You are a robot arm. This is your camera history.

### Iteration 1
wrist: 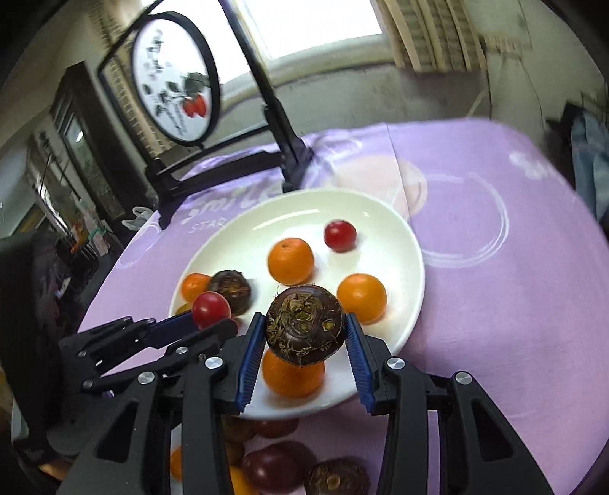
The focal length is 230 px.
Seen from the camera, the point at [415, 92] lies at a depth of 26.4 in.
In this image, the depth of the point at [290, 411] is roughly 4.9 in.

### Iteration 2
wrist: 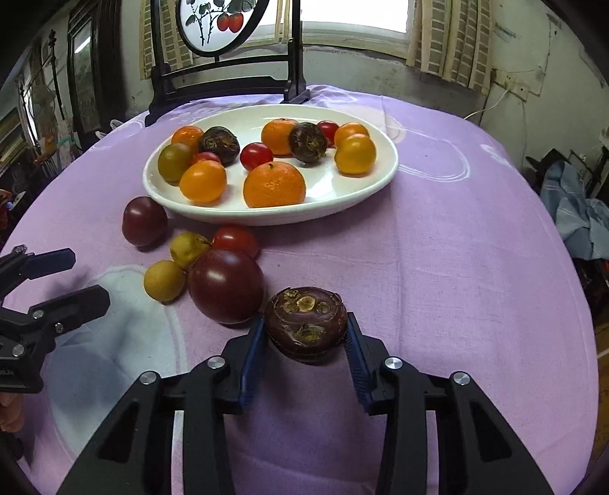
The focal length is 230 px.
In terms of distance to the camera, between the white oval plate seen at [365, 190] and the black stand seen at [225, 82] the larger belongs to the black stand.
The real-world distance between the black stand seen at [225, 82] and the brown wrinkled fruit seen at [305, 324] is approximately 20.0 in.

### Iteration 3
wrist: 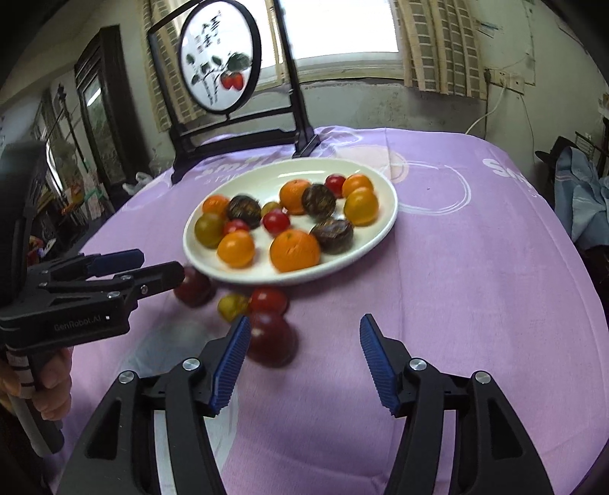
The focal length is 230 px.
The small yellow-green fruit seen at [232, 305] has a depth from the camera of 7.3 in.
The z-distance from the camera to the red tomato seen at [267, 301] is 7.3 in.

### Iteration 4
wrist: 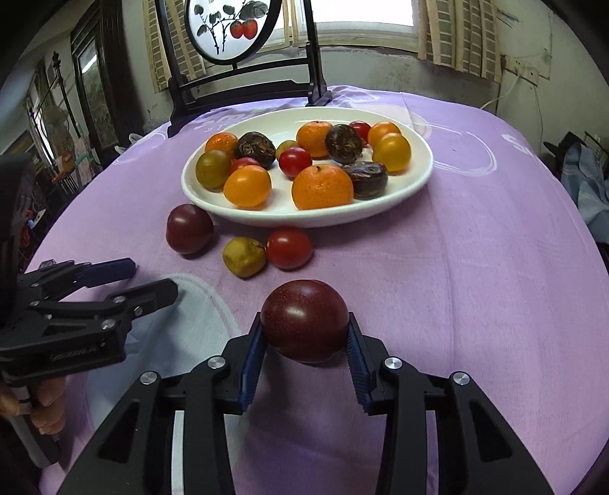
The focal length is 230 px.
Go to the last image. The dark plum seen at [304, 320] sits 3.8 in from the camera.
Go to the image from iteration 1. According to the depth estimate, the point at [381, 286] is 6.5 in from the camera.
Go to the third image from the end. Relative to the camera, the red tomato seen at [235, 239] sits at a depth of 5.5 in.
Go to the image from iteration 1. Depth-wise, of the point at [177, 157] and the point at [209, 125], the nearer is the point at [209, 125].
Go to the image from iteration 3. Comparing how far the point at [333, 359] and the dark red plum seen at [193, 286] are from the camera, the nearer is the point at [333, 359].
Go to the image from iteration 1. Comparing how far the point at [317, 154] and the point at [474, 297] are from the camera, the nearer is the point at [474, 297].
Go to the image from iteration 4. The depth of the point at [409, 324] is 4.9 in.
